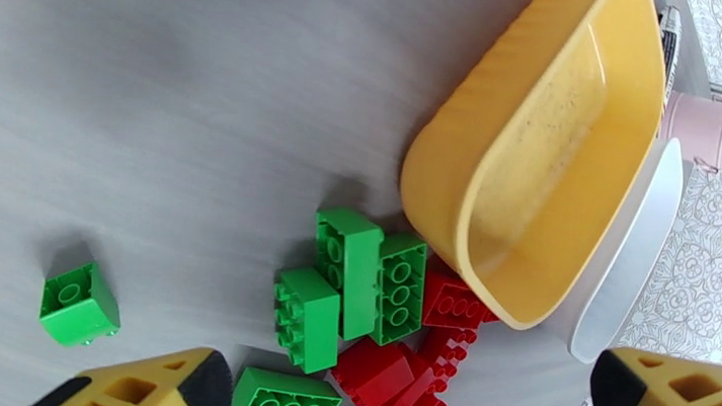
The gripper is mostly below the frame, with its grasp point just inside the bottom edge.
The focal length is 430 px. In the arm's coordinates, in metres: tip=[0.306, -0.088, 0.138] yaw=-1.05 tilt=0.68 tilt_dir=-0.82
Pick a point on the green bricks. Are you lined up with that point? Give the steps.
Green bricks: pixel (350, 286)
Spot straight below the gripper: (228, 209)
Offset right in the picture: about 0.046 m
Offset up in the picture: about -0.042 m
Picture right, in the arm's axes = (cos(yaw), sin(yaw)) = (cos(-1.05), sin(-1.05)) = (0.498, -0.867)
Picture up, in the arm's axes = (-sin(yaw), cos(yaw)) = (0.867, 0.498)
Move = offset right * picture right + offset up * picture up = 0.046 * (0.498, -0.867) + (-0.042) * (0.867, 0.498) = (-0.014, -0.061) m
Target = tip + move = (0.306, -0.088) + (-0.014, -0.061) = (0.292, -0.149) m
Length of the move = sqrt((-0.014)^2 + (-0.061)^2) = 0.063 m
Lined up (within 0.02 m)? 0.063 >= 0.02, so no
